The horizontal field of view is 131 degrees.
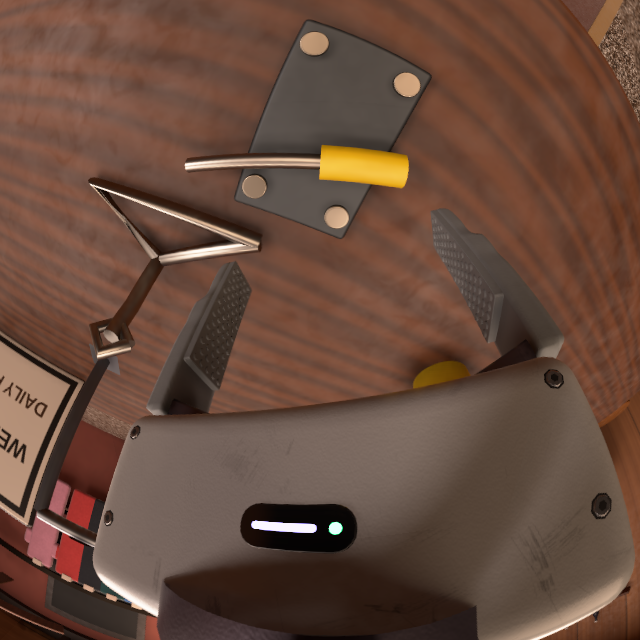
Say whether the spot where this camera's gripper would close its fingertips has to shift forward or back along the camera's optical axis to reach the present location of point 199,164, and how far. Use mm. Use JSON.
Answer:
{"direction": "forward", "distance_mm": 26}

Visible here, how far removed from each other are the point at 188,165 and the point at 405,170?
0.510 ft

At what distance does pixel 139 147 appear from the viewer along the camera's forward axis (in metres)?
0.17

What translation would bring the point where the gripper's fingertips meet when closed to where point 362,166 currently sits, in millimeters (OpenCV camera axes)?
(21, -67, 24)

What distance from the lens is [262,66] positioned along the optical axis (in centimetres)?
13.9

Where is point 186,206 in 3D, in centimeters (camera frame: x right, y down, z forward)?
(-11.7, -9.9, 21.1)

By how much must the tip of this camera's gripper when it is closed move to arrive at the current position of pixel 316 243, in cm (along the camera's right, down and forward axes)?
(-1.0, -3.3, 10.1)

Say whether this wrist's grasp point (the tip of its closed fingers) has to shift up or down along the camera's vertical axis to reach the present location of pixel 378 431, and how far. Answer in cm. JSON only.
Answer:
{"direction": "down", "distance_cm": 5.4}

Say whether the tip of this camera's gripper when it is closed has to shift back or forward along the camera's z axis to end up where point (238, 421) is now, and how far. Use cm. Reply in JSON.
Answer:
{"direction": "back", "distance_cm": 8.9}

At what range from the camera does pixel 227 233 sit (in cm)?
21.9

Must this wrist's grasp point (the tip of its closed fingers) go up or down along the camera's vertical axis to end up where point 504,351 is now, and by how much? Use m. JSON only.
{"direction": "down", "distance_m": 0.046}

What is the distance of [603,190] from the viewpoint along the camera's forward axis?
167mm

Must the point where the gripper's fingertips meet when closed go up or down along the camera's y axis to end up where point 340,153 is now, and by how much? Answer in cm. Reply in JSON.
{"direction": "up", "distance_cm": 7.5}

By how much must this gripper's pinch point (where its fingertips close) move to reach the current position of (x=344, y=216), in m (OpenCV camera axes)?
(0.012, -0.047, 0.070)

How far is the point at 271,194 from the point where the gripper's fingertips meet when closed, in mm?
100

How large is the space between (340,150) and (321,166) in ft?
0.06

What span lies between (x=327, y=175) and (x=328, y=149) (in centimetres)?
1.9

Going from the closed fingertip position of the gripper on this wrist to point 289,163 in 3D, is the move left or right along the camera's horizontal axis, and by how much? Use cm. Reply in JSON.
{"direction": "left", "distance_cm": 2.8}

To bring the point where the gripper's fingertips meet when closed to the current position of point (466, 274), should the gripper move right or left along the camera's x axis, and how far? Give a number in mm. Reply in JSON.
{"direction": "right", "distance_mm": 48}

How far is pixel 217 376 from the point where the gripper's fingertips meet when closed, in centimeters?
8.4
